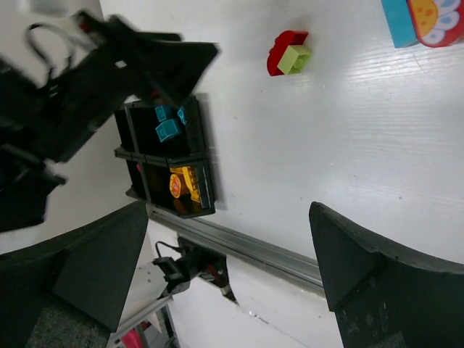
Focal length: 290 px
If a person nudged the lime green lego at 295,58 into line with the gripper, toward which side of the image would they nudge it? left
Please determine whether the red lego at 288,38 is within 60cm of the gripper's fingertips in straight-line distance. yes
Does a forward move of 10cm leave the gripper's fingertips short of the lime green lego at 295,58? yes
